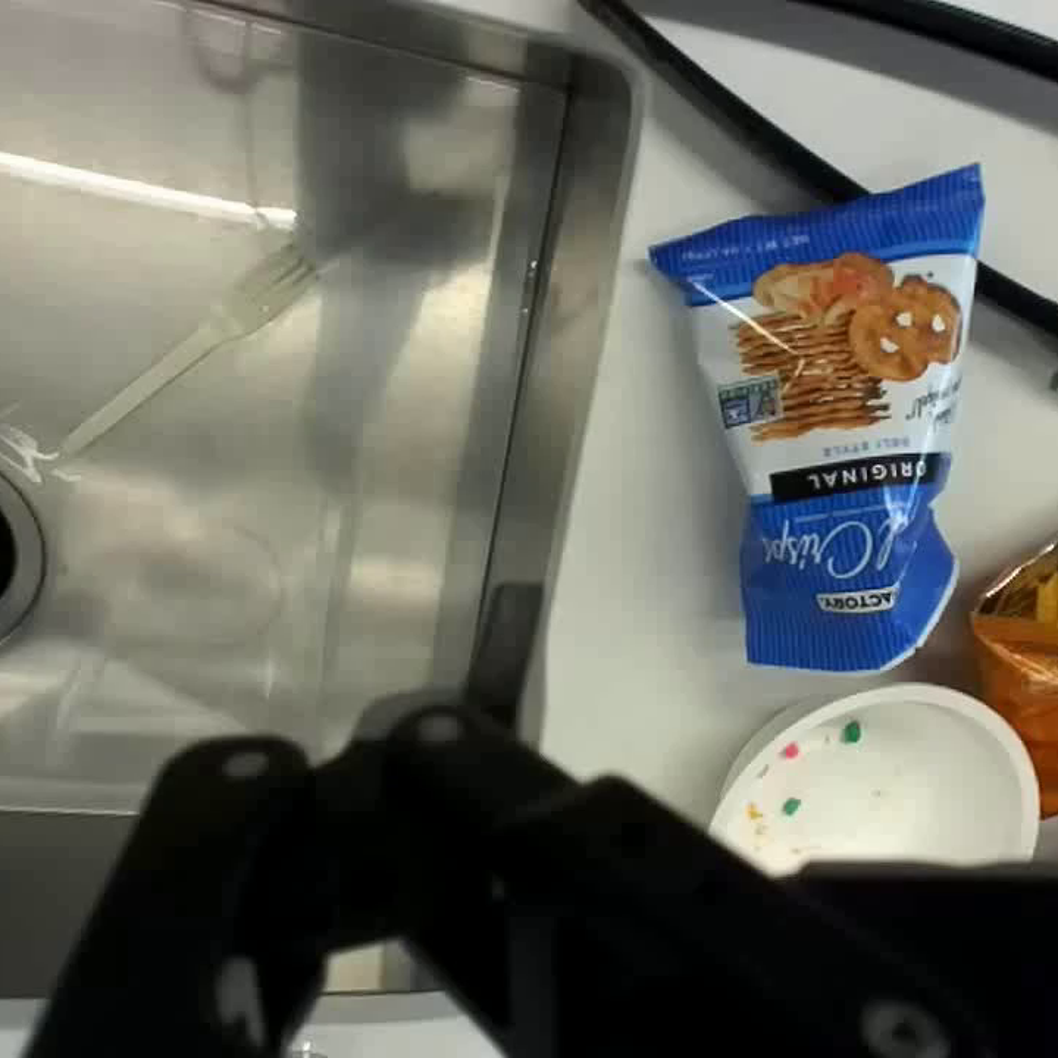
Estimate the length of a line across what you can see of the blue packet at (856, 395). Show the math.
Actual size ≈ 16.2 cm
Edges: (814, 212), (915, 649)
Size in the image = √((915 − 814)² + (649 − 212)²) = 449 px
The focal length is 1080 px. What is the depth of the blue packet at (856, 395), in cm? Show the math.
Distance from the camera = focal length × actual size / size in the image = 1080 × 16.2 / 449 = 39.0 cm
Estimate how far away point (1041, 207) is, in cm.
43.8
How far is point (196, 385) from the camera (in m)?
0.559
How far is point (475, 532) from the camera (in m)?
0.609
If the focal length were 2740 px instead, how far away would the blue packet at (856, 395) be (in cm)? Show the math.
Distance from the camera = focal length × actual size / size in the image = 2740 × 16.2 / 449 = 98.9 cm
